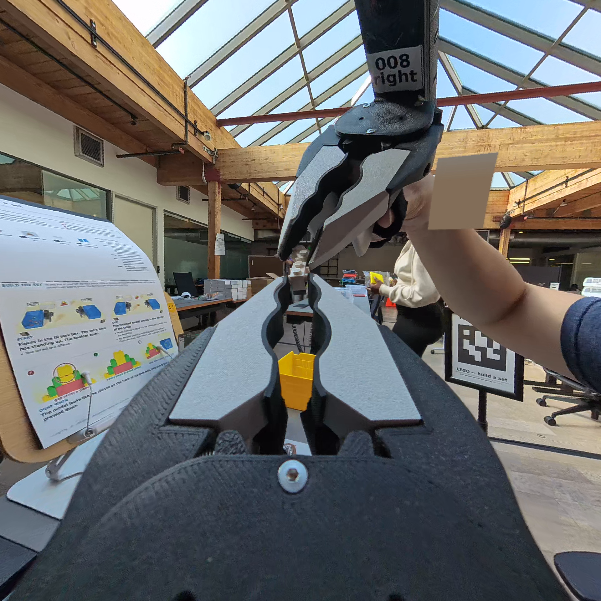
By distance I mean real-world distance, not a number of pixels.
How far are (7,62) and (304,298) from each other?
4.340m

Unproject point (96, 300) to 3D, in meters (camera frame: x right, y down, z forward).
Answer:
(-0.367, 0.001, 0.454)

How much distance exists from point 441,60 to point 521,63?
135.2 centimetres

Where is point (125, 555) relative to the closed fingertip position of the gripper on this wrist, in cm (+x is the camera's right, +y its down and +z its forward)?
(-2.8, 5.6, -11.2)

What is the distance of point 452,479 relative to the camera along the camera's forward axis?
53 mm

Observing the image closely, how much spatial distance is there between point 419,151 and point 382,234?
5.8cm

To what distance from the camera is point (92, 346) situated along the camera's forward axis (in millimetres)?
429

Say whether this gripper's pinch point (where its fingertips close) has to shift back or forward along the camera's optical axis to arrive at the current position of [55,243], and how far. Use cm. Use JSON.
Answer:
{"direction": "forward", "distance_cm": 28.2}

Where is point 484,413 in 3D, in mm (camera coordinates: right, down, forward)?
(697, 431, 957)

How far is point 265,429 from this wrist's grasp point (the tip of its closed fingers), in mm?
420

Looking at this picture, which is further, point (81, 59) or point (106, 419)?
point (81, 59)

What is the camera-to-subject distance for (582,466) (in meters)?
1.582

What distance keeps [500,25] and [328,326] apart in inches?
263.14

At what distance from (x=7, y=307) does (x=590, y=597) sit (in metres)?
0.935

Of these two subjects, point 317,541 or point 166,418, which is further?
point 166,418

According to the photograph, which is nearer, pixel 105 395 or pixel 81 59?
pixel 105 395

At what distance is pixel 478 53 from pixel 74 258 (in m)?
7.036

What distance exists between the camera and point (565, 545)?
111.1 cm

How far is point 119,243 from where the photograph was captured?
0.567 metres

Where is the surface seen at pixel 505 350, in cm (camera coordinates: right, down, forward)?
(71.3, 17.4, 87.7)

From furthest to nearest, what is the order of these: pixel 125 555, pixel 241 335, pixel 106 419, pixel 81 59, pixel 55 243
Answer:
pixel 81 59, pixel 55 243, pixel 106 419, pixel 241 335, pixel 125 555

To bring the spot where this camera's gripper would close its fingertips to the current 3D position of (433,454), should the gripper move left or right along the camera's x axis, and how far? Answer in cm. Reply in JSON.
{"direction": "right", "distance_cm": 3.1}

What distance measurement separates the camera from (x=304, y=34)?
4.247 metres

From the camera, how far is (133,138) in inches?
177.14

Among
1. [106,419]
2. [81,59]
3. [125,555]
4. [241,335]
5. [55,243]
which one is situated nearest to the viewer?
[125,555]

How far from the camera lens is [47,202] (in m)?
3.482

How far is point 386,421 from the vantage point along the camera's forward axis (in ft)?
0.209
